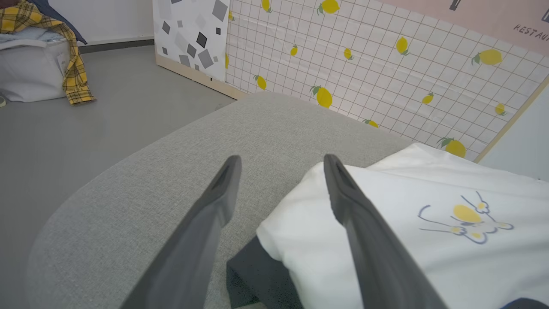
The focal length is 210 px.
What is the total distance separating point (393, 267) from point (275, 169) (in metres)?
0.23

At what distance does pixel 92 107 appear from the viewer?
90.3cm

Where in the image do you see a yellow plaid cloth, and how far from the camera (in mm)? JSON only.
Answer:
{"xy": [72, 56], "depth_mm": 859}

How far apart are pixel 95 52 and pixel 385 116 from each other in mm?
1854

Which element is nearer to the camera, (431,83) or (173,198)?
(173,198)

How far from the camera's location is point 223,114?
396 millimetres

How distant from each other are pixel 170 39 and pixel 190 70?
200mm

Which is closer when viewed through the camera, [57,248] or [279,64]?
[57,248]

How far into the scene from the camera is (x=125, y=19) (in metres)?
1.42

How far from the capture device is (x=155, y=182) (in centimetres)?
24.1

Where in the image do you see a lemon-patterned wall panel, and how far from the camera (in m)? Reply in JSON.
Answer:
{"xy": [386, 64], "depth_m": 0.815}

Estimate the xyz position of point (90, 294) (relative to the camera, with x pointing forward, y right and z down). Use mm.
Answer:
(158, -149, 120)

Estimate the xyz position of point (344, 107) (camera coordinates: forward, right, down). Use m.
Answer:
(0.962, 0.320, -0.177)

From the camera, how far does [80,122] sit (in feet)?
2.68

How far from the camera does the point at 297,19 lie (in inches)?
34.50

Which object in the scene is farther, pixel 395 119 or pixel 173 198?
pixel 395 119

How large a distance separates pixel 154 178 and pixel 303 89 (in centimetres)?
87.1

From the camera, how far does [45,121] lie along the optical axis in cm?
78.2

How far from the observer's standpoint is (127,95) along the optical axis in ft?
3.38
